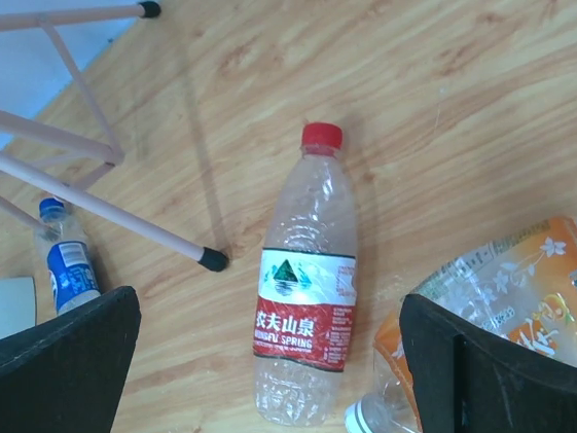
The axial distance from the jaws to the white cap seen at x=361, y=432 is 0.011 m.
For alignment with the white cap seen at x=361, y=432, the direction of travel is right.
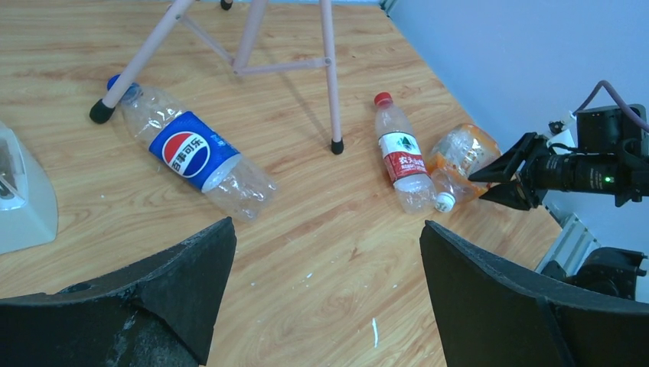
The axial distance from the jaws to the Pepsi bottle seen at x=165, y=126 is 0.203 m.
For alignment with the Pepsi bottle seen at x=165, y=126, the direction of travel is left.
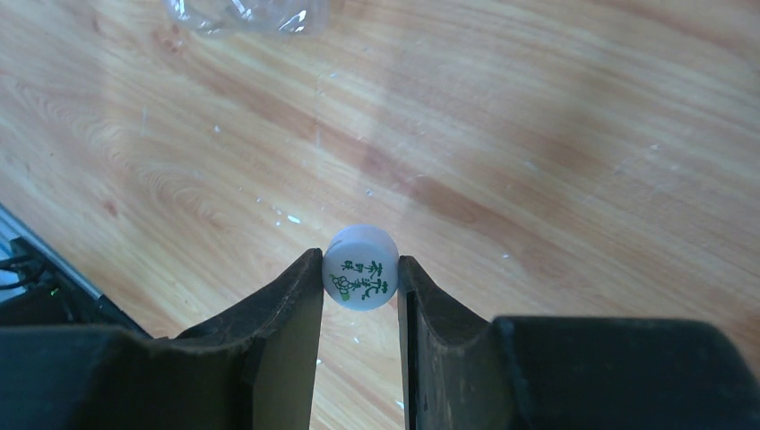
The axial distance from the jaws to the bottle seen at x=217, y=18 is 0.121 m.
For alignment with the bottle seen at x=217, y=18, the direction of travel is left.
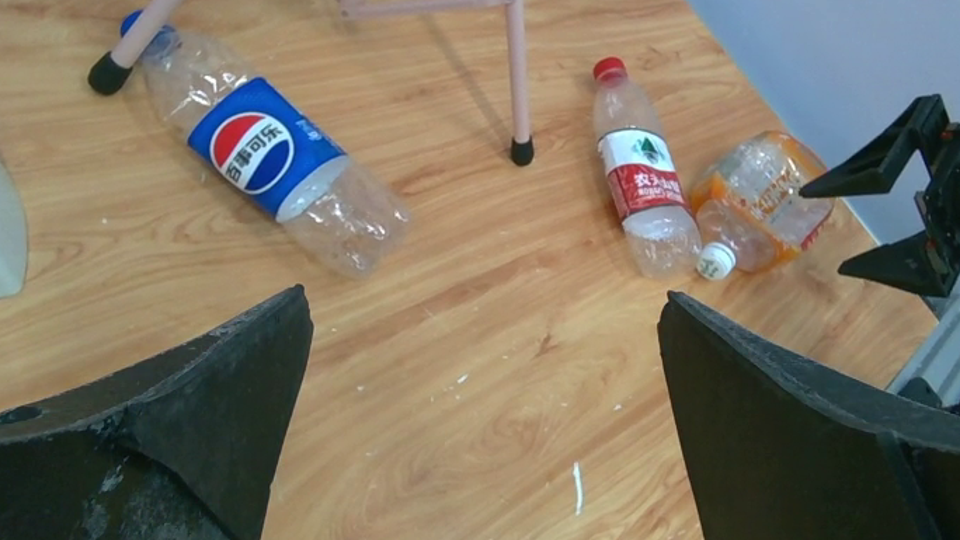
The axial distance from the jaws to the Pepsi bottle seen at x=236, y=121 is 0.210 m.
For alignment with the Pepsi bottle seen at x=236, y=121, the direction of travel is left.
